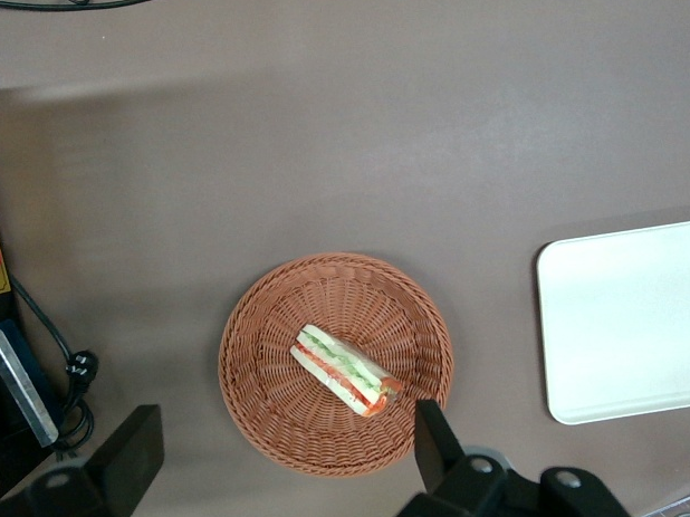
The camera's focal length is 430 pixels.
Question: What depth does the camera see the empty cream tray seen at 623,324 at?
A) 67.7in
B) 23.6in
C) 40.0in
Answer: B)

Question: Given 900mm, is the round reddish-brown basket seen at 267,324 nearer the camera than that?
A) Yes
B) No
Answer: A)

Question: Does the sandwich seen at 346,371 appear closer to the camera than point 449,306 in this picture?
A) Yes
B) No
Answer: A)

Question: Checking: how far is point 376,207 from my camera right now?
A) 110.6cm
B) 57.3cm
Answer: B)

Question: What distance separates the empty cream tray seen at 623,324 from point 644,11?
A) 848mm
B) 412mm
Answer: B)

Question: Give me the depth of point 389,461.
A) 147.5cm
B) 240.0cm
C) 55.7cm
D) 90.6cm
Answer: C)

